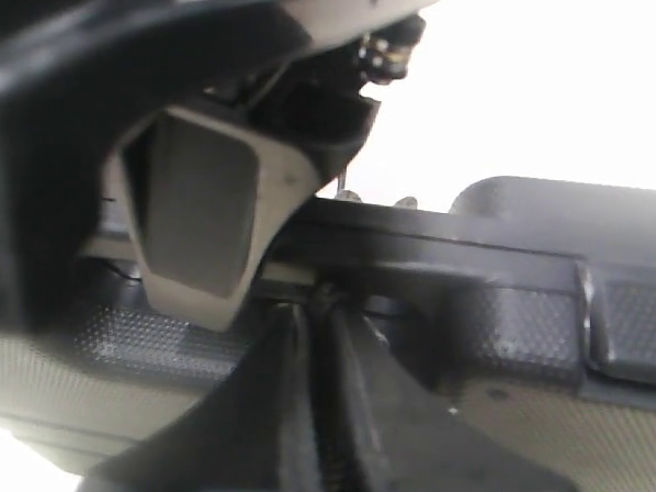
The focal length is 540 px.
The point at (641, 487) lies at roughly 145 mm from the camera.
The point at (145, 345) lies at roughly 156 mm from the camera.
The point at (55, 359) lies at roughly 156 mm from the camera.
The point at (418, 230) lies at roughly 126 mm from the camera.
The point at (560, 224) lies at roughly 125 mm from the camera.
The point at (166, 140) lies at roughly 96 mm from the camera.
